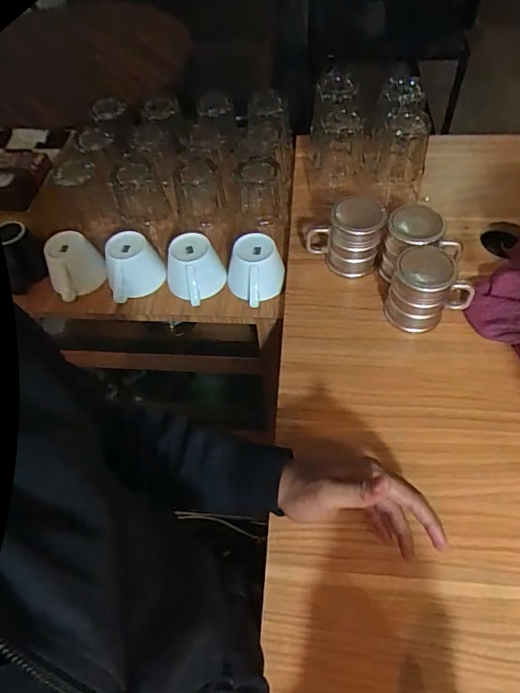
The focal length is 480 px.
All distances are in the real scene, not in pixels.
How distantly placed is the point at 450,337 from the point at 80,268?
0.54m

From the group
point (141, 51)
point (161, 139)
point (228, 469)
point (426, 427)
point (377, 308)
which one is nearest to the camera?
point (228, 469)

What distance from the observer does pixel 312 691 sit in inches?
16.86

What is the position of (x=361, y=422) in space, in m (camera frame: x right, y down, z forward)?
(0.120, 0.089, 0.568)

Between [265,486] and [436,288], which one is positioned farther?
[436,288]

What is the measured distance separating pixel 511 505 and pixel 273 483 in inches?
10.20

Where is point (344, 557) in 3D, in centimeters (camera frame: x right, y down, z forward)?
(8.5, 21.3, 48.7)

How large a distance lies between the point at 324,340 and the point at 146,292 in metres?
0.29

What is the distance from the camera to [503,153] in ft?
2.65

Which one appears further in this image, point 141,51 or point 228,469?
point 141,51

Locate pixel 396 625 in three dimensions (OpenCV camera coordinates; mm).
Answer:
(128, 262, 453)

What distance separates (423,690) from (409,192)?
25.21 inches

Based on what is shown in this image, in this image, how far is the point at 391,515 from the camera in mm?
452

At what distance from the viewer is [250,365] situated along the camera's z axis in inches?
33.18

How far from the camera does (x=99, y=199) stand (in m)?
0.77

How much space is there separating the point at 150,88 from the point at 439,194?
585mm

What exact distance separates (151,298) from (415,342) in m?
0.39

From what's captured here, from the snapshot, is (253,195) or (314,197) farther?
(314,197)

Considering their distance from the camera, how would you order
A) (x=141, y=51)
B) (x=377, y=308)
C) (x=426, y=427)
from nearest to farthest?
(x=426, y=427)
(x=377, y=308)
(x=141, y=51)

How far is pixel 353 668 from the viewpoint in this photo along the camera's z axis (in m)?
0.44

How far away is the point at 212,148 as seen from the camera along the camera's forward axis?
2.502 feet

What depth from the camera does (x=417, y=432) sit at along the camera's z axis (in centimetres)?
55.8

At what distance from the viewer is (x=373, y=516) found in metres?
0.47
